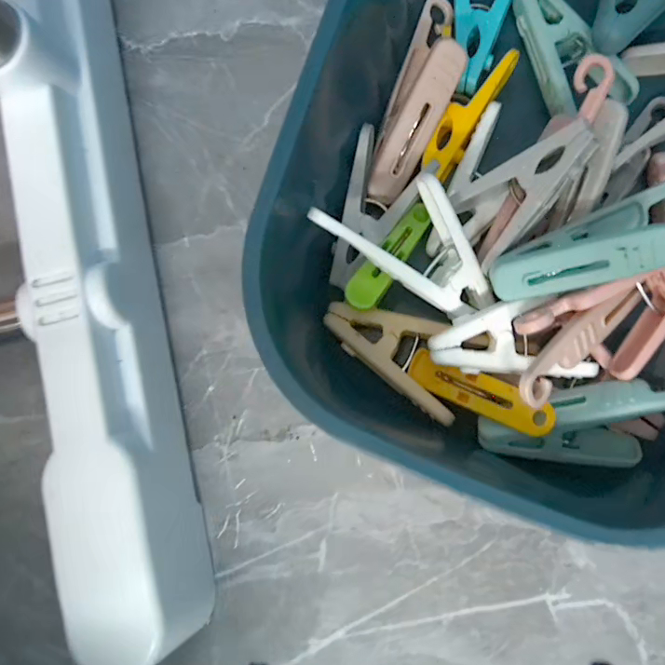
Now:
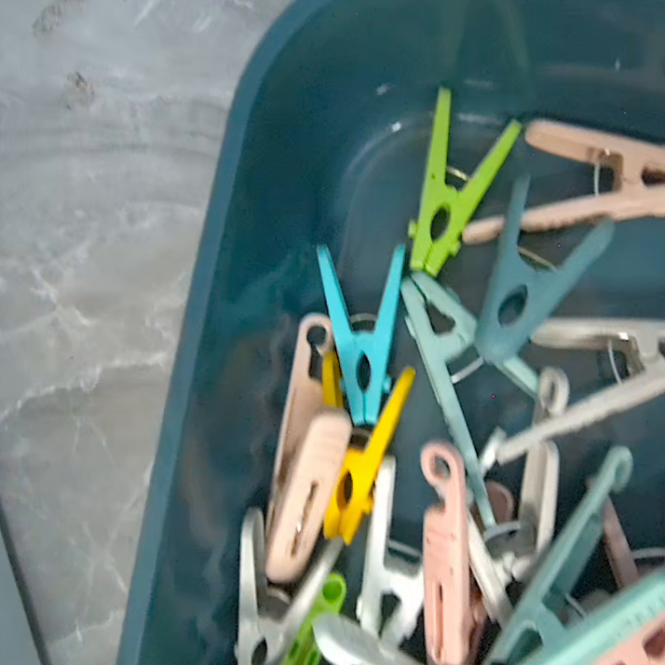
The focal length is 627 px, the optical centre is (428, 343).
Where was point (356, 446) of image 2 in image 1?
[459, 102]
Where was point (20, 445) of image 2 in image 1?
[159, 76]
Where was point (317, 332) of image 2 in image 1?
[436, 11]
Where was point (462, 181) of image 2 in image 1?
out of view
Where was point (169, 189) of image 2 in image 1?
out of view
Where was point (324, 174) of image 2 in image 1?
out of view
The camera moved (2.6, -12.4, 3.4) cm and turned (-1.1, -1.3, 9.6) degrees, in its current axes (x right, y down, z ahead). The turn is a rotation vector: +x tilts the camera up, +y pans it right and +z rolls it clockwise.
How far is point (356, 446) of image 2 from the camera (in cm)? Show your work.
In image 1: (459, 102)
Lens distortion: small, but non-square pixels can throw off triangulation
Estimated depth: about 20.4 cm
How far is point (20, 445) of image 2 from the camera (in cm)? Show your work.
In image 1: (159, 76)
Lens distortion: small, but non-square pixels can throw off triangulation
Estimated depth: about 22.7 cm
